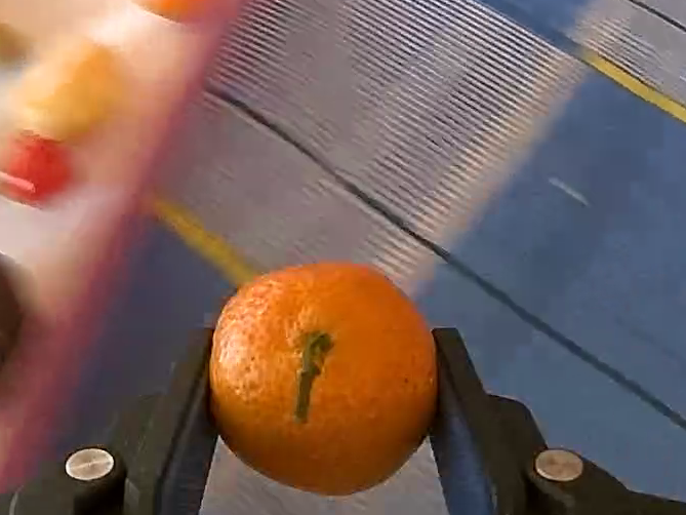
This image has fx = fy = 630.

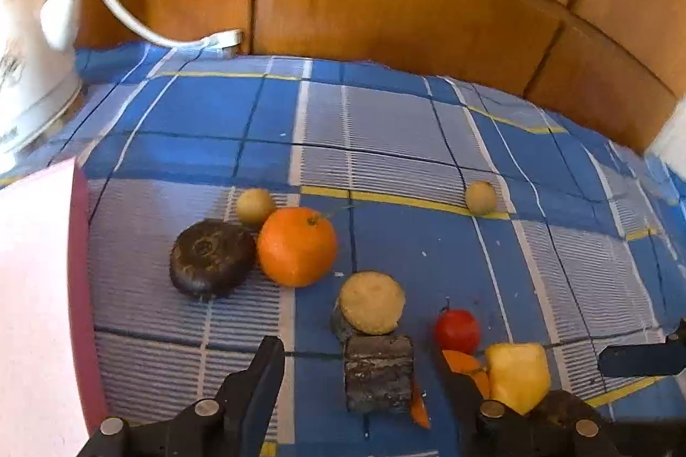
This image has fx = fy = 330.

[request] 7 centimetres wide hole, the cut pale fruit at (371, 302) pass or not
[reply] yes
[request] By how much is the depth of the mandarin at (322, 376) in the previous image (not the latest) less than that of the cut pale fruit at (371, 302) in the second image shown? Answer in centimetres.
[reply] 6.3 centimetres
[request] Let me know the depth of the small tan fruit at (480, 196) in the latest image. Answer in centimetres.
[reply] 22.7 centimetres
